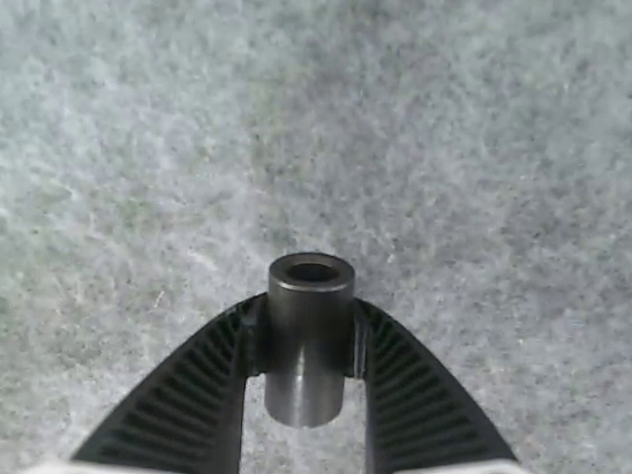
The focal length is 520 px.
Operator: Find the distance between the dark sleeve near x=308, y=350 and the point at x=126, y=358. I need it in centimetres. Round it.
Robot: approx. 6 cm
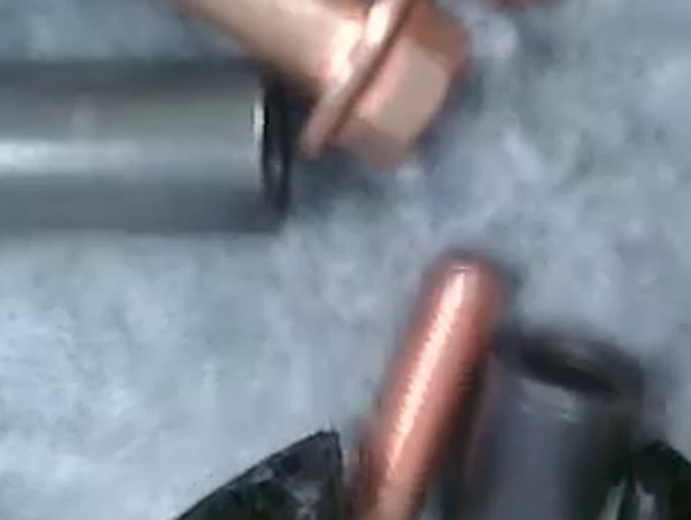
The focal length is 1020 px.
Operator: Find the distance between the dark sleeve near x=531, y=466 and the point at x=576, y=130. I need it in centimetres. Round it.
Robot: approx. 4 cm
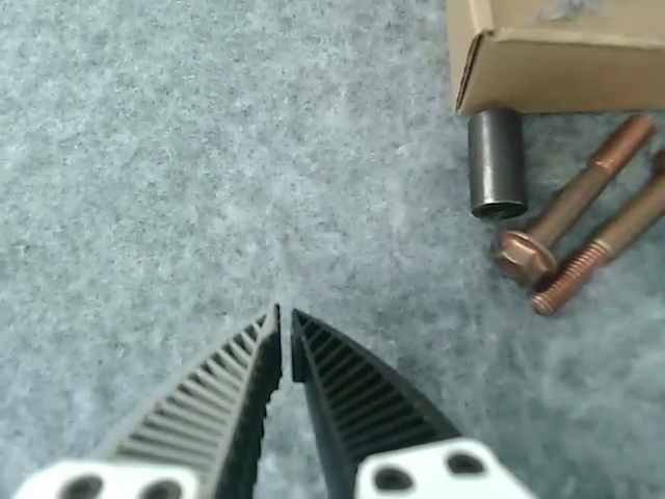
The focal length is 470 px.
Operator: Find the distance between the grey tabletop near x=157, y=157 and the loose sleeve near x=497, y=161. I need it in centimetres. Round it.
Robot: approx. 12 cm
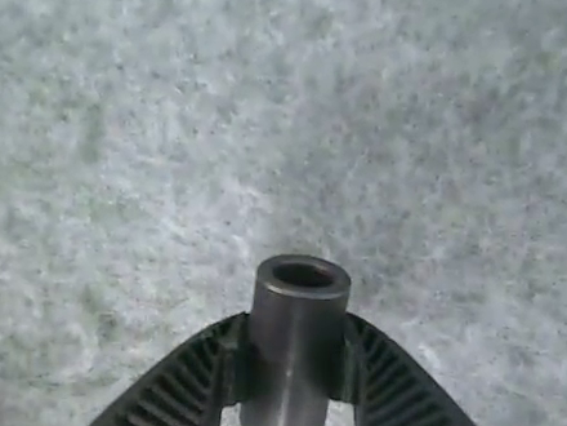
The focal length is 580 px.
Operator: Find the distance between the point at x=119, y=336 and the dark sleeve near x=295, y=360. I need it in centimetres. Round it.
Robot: approx. 6 cm
